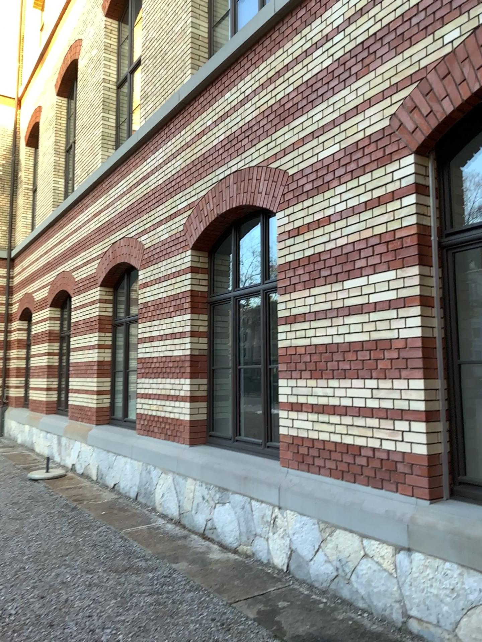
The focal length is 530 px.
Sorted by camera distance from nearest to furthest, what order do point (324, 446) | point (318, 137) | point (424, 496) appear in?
point (424, 496) < point (324, 446) < point (318, 137)

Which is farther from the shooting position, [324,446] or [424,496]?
[324,446]

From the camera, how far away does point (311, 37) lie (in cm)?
468

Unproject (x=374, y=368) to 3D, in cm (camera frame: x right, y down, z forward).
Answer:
(98, 40, 388)

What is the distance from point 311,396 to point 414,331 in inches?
43.7

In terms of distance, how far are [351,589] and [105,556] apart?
2207 millimetres

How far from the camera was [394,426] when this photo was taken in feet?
12.2

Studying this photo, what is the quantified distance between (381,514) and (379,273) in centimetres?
168

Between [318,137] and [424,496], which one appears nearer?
[424,496]

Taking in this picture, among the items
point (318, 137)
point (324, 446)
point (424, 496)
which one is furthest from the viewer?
point (318, 137)

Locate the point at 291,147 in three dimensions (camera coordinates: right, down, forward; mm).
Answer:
(465, -1509, 4828)

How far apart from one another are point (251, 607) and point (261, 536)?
888 millimetres

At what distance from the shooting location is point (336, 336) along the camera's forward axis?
4.21 metres

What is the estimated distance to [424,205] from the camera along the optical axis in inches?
148

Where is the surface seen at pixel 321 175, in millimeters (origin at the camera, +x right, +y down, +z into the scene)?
(684, -1166, 4473)

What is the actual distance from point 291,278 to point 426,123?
67.5 inches

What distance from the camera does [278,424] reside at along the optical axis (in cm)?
477

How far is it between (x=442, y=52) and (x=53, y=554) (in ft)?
16.6

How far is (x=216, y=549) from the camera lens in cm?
490

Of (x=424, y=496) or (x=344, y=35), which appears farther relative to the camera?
(x=344, y=35)

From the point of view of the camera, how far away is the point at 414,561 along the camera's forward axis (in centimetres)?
336

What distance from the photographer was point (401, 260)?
375 centimetres

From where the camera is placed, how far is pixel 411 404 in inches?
144
